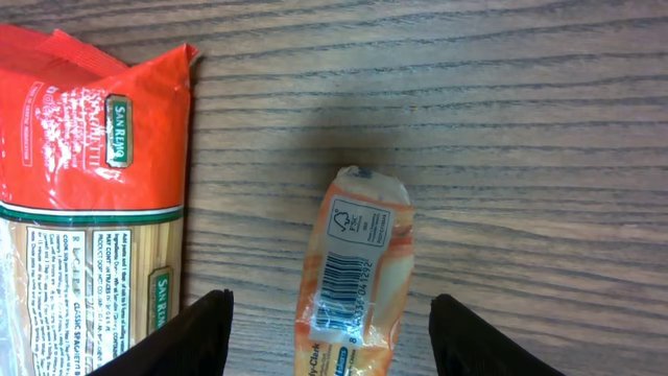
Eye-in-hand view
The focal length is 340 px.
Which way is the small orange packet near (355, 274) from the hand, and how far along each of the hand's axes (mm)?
7 mm right, then 10 mm up, then 4 mm forward.
